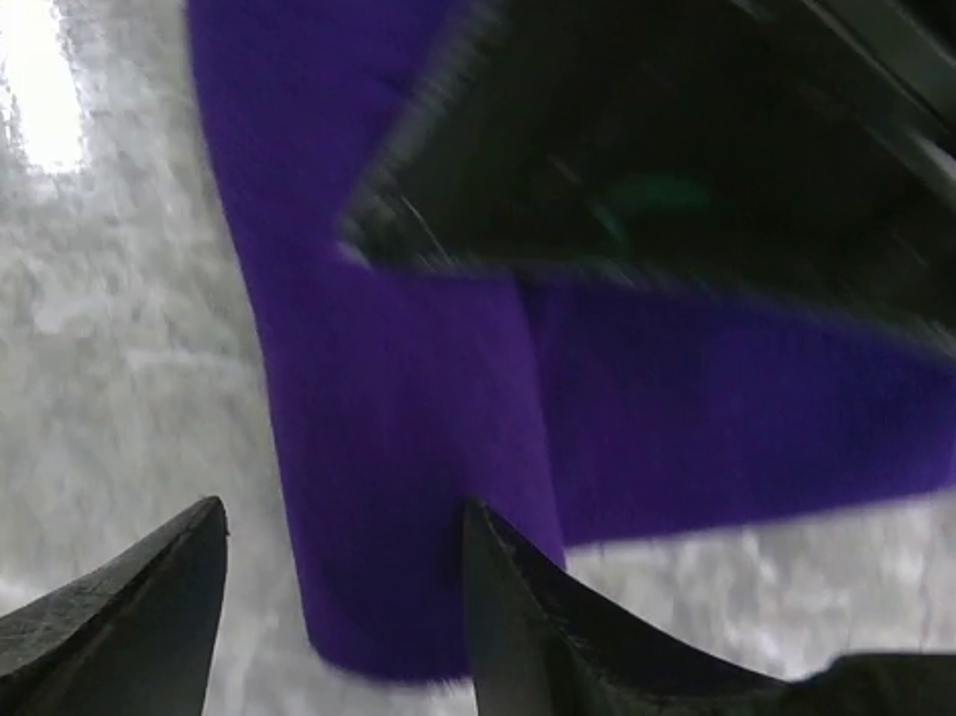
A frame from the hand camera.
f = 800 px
How far must I translate sideways so my jaws align with the deep purple towel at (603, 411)? In meters, please. No need to be exact. Format: JSON Positive means right.
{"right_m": 0.06}

How far forward, along the gripper's axis, is the deep purple towel from the tips of the jaws? In meters, please. No need to be exact. Format: JSON
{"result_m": 0.05}

